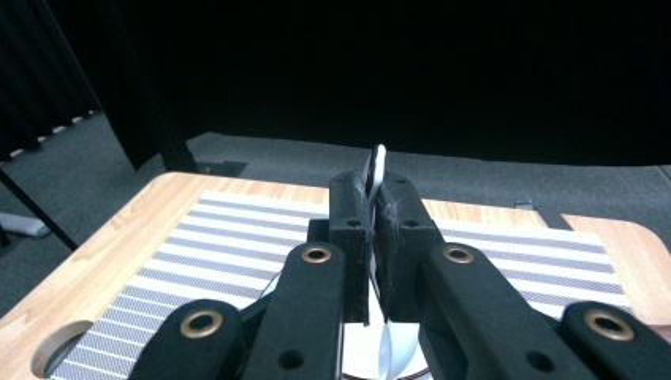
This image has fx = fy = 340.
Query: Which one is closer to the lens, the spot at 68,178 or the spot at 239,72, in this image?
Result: Looking at the spot at 68,178 and the spot at 239,72, what sits nearer the lens is the spot at 239,72.
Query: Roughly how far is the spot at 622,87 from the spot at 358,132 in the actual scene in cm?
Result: The real-world distance between the spot at 622,87 and the spot at 358,132 is approximately 88 cm.
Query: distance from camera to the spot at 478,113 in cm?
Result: The camera sees the spot at 478,113 at a depth of 121 cm.
